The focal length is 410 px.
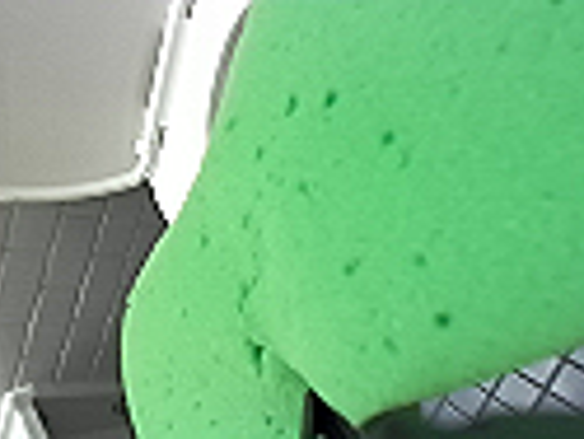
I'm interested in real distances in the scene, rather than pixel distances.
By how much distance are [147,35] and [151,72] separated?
0.04m

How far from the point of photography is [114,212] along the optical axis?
0.79 m

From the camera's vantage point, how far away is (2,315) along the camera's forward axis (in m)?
0.72

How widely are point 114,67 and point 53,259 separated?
45.7cm

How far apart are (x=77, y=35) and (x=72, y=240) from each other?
0.45 m

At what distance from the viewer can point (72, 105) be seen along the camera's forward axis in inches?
17.12

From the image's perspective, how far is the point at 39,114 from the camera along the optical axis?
420mm

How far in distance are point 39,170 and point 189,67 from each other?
0.20m

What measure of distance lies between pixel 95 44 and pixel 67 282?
51.8 centimetres

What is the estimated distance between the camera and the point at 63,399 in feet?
2.71

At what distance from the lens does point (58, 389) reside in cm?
83.8

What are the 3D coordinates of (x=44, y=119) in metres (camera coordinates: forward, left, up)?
(0.424, 0.266, 0.108)

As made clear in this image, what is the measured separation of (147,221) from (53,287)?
0.22m

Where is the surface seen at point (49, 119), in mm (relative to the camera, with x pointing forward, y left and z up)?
(426, 263, 109)

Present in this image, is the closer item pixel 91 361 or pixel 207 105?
pixel 207 105

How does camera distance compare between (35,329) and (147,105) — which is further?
(35,329)

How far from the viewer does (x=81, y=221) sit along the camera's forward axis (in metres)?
0.75

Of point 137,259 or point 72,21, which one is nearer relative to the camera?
point 72,21

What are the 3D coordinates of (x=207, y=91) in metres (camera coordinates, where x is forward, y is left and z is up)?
(0.434, 0.090, 0.138)

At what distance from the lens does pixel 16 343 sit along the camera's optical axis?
2.463 ft

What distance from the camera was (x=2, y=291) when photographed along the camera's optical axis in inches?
27.62
